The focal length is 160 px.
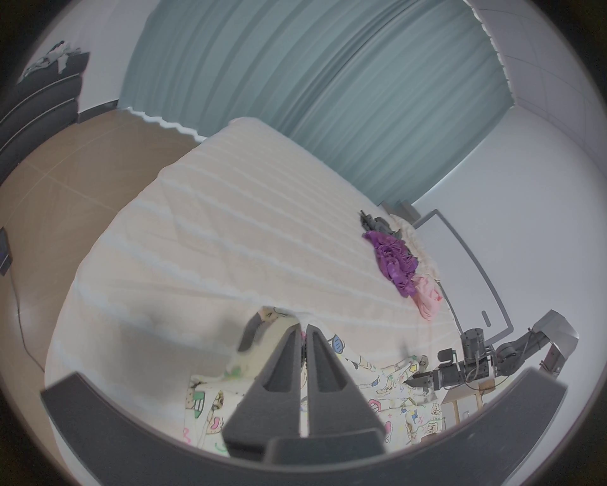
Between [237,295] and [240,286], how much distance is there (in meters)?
0.014

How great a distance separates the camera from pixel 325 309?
0.290m

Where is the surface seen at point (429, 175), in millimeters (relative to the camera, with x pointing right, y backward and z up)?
(1496, -1544, 791)

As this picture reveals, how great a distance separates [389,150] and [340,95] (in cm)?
69.4

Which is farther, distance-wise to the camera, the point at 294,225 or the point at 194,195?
the point at 294,225

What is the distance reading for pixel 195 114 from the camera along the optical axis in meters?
0.980

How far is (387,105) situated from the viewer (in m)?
1.009

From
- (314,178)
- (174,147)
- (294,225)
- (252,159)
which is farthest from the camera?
(174,147)

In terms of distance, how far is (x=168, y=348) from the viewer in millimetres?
121

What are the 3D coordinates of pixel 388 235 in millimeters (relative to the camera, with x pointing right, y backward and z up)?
(389, -688, 34)

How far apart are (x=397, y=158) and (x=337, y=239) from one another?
4.926 ft

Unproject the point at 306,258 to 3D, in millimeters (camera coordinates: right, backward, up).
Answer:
(8, -346, -32)

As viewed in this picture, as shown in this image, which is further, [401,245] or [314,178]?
[314,178]

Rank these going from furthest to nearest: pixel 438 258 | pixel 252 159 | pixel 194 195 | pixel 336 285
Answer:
pixel 438 258 → pixel 252 159 → pixel 336 285 → pixel 194 195

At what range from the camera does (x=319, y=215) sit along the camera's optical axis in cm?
51.2

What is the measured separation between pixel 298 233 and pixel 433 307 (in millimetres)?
646

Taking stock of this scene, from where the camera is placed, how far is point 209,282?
196 millimetres

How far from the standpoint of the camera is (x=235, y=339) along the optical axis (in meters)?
0.173

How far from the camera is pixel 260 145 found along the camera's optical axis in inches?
23.65

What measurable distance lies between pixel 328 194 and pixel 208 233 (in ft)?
1.896

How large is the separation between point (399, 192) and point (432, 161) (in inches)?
20.77

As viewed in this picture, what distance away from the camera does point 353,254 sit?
0.496m

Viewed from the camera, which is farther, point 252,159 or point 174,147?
point 174,147
